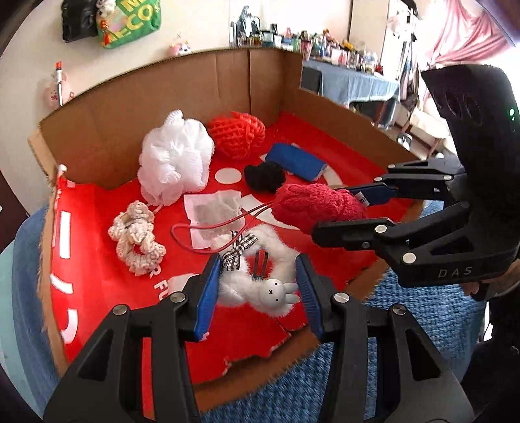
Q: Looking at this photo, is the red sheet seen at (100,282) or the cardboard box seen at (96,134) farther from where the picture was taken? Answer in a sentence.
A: Of the red sheet seen at (100,282) and the cardboard box seen at (96,134), the camera is farther from the cardboard box.
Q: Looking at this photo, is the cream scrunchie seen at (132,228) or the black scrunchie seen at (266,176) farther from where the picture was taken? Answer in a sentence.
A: Of the cream scrunchie seen at (132,228) and the black scrunchie seen at (266,176), the camera is farther from the black scrunchie.
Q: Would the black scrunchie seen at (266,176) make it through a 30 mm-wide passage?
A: nope
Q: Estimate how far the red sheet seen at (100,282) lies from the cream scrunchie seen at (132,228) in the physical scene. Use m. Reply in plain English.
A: Straight-line distance, the cream scrunchie seen at (132,228) to the red sheet seen at (100,282): 0.059 m.
